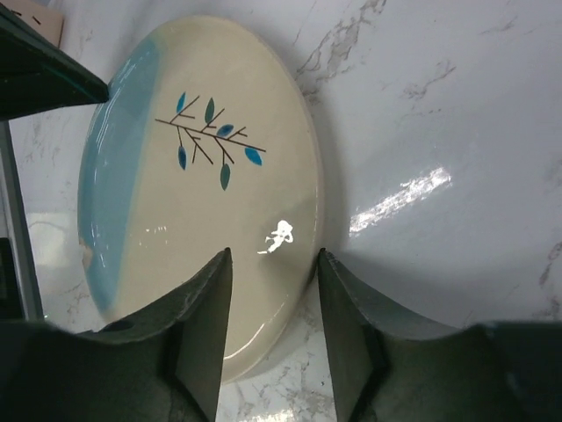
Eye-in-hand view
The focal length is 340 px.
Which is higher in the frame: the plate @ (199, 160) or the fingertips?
the plate @ (199, 160)
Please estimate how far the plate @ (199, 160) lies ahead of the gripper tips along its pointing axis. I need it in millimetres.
approximately 66 millimetres
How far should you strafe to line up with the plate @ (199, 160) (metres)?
left 0.042 metres
